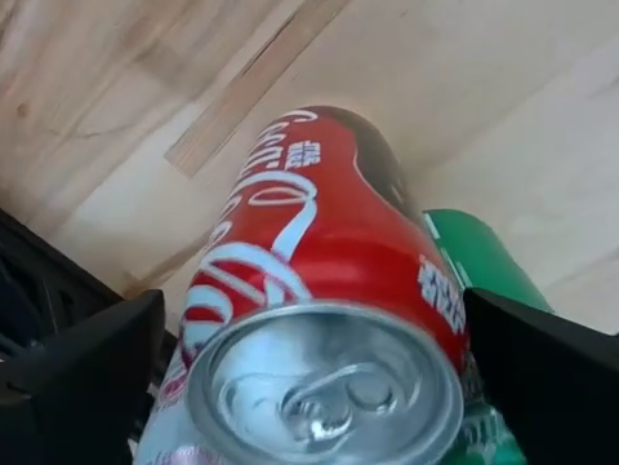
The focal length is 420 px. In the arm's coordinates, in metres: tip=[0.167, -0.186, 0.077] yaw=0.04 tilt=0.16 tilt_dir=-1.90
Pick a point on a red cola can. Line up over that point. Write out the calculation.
Red cola can: pixel (314, 297)
Where the gripper would land: (317, 308)
Gap right in the picture ≈ -0.002 m
Gap up in the picture ≈ 0.024 m
Picture right, in the arm's axes = (cos(yaw), sin(yaw)) = (cos(0.04), sin(0.04)) = (0.999, 0.040)
Picture up, in the arm's axes = (-sin(yaw), cos(yaw)) = (-0.040, 0.999)
Move = gap right × picture right + gap up × picture up = -0.002 × (0.999, 0.040) + 0.024 × (-0.040, 0.999) = (-0.003, 0.024) m
Target = tip + move = (0.167, -0.186) + (-0.003, 0.024) = (0.164, -0.162) m
Length of the move = √((-0.003)² + 0.024²) = 0.024 m
Lined up to begin with (within 0.02 m)? 0.024 ≥ 0.02, so no
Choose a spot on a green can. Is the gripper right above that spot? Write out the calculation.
Green can: pixel (488, 264)
Where the gripper would land: (317, 308)
Gap right in the picture ≈ 0.062 m
Gap up in the picture ≈ -0.011 m (measured in the arm's xy plane; from this camera angle, the point appears above the landing spot)
Picture right, in the arm's axes = (cos(yaw), sin(yaw)) = (cos(0.04), sin(0.04)) = (0.999, 0.040)
Picture up, in the arm's axes = (-sin(yaw), cos(yaw)) = (-0.040, 0.999)
Move = gap right × picture right + gap up × picture up = 0.062 × (0.999, 0.040) + (-0.011) × (-0.040, 0.999) = (0.062, -0.009) m
Target = tip + move = (0.167, -0.186) + (0.062, -0.009) = (0.229, -0.195) m
Length of the move = √(0.062² + (-0.009)²) = 0.063 m
Lined up (within 0.02 m)? 0.063 ≥ 0.02, so no
